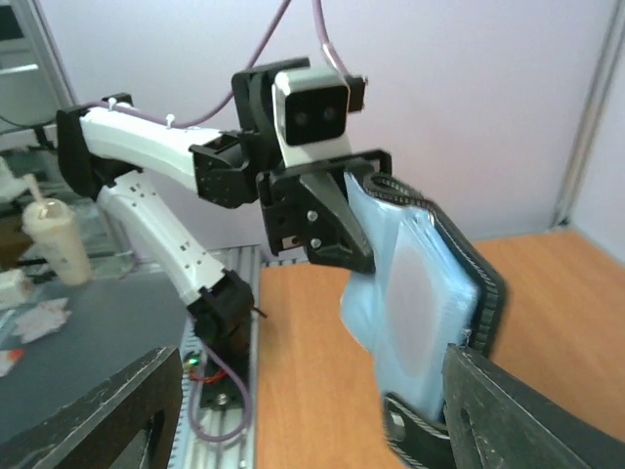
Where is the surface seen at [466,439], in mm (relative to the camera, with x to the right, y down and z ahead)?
(34, 45, 82)

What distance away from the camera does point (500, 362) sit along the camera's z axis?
574 mm

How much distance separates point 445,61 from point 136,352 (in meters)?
0.760

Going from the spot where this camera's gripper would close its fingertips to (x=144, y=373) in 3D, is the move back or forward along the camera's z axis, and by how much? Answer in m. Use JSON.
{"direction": "back", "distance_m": 0.020}

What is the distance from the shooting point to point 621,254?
76.5 cm

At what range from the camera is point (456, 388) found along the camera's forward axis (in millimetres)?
86

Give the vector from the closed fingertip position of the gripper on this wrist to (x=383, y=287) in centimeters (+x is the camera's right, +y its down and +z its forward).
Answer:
(3.6, -0.6, 9.7)

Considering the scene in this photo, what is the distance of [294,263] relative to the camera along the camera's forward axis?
0.844 m

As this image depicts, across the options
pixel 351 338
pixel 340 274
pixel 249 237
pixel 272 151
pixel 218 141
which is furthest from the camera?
pixel 249 237

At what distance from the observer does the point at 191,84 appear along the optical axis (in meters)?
0.697

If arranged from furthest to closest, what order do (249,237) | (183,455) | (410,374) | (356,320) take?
(249,237) → (183,455) → (356,320) → (410,374)

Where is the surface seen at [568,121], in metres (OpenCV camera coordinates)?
(0.543, -0.231, 0.796)

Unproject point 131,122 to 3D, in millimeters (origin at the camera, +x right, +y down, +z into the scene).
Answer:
(-205, -126, 439)

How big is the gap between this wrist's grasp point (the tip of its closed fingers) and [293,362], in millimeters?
541

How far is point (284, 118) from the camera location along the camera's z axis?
233mm

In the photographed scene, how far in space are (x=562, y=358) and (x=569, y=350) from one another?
22 mm

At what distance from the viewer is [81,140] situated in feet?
1.534

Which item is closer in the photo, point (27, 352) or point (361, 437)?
point (361, 437)

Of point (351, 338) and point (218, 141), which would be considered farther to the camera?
point (351, 338)

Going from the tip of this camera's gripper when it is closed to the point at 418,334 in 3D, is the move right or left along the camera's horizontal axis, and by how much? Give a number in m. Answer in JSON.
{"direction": "right", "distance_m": 0.042}

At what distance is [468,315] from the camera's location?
12.9 centimetres

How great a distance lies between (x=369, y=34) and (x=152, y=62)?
386mm

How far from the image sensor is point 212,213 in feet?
2.778

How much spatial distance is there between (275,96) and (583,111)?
81.9 centimetres

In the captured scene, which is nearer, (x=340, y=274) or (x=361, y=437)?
(x=361, y=437)

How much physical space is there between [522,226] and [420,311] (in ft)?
2.996

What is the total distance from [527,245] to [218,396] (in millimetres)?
685
